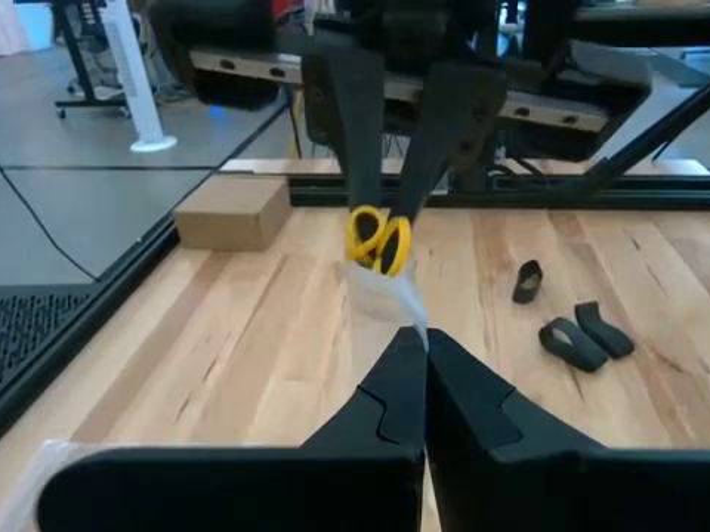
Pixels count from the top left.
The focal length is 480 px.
The estimated depth of pixel x=45, y=290 from the camera is 0.81 m.
The camera is separated from pixel x=690, y=228 by 0.55 m.
Pixel x=593, y=96 appears at a camera distance of 0.18 m.
From the viewpoint of this photo, pixel x=90, y=101 is 3.83 m away.
Pixel x=65, y=330 has a depth from the camera of 0.44 m.
Between pixel x=392, y=421 and pixel x=550, y=256, the nearer to the camera turns out to be pixel x=392, y=421.
Measured in 3D, the distance from pixel x=45, y=290 to pixel x=690, y=228 is 0.95 m.
Pixel x=392, y=421 lies at a distance from pixel x=550, y=256 of about 0.51 m.
